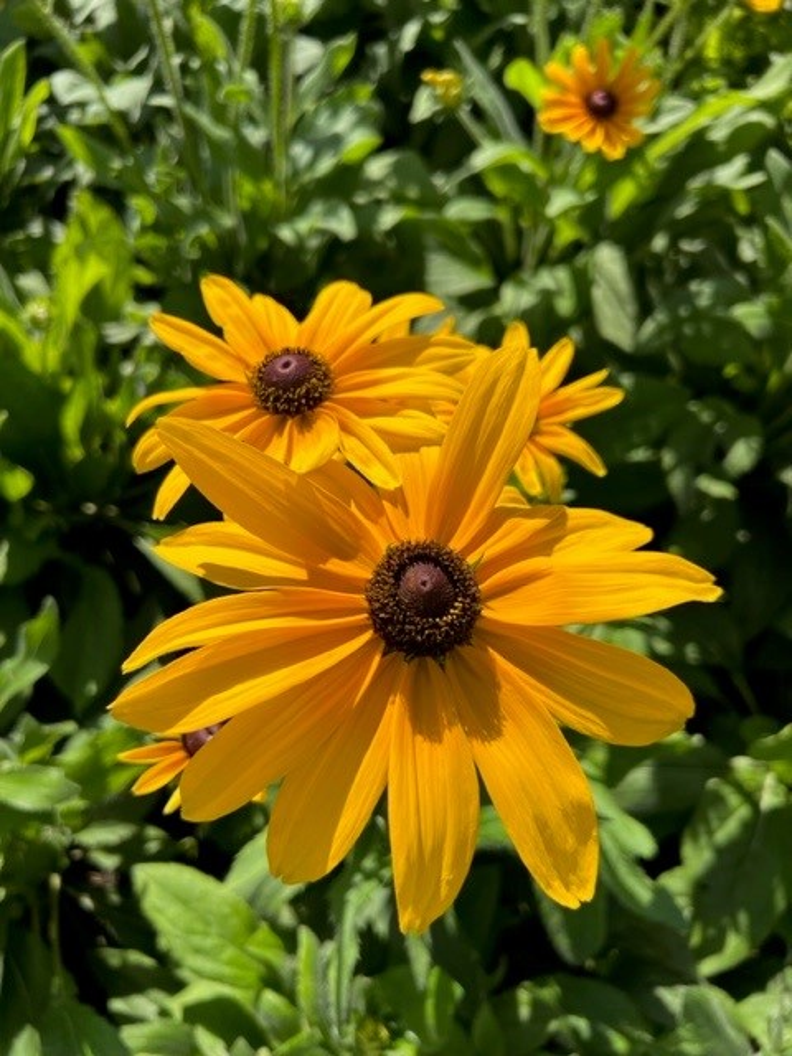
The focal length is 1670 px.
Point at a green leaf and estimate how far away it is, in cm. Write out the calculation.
Pixel: (205, 926)
Opposite edges: (134, 868), (269, 977)
Size in the image = √((269 − 134)² + (977 − 868)²) = 174 px
Physical size ≈ 3.6 cm
Depth = focal length × physical size ÷ size in the image = 1670 × 3.6 ÷ 174 = 34.6 cm
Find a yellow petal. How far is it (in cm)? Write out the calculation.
Pixel: (428, 799)
Opposite edges: (428, 660), (428, 924)
Size in the image = 924 − 660 = 264 px
Physical size ≈ 4.1 cm
Depth = focal length × physical size ÷ size in the image = 1670 × 4.1 ÷ 264 = 25.9 cm
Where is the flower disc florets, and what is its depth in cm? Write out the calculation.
Pixel: (423, 599)
Opposite edges: (400, 543), (444, 655)
Size in the image = √((444 − 400)² + (655 − 543)²) = 120 px
Physical size ≈ 1.9 cm
Depth = focal length × physical size ÷ size in the image = 1670 × 1.9 ÷ 120 = 26.4 cm
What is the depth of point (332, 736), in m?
0.269
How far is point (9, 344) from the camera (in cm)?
40.6
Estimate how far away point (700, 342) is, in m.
0.417
